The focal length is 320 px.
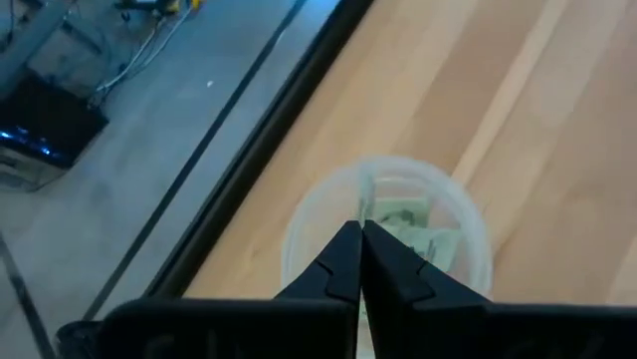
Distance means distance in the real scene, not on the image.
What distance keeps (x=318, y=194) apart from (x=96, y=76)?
10.145 ft

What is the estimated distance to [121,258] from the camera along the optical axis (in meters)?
1.739

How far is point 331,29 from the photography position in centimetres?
29.9

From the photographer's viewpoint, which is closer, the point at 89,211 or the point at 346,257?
the point at 346,257

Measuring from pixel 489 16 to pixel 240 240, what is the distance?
26.8cm

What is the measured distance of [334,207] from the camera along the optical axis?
0.182m

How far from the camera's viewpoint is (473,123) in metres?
0.222

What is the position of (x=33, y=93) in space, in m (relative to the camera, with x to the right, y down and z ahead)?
(-1.864, -0.580, 2.063)

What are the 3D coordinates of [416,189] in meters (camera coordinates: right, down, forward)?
(0.052, 0.004, 0.176)

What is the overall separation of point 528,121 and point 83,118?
284.5 cm

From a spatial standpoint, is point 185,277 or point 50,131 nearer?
point 185,277

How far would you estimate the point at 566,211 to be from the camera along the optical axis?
0.178 metres

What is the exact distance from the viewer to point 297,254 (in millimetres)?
179

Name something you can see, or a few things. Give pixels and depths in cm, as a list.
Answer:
- pale strip (432, 243): 16.6 cm

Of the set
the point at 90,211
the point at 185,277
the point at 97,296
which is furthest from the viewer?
the point at 90,211

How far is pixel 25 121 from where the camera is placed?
211.8 centimetres

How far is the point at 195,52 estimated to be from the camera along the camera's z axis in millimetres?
2223
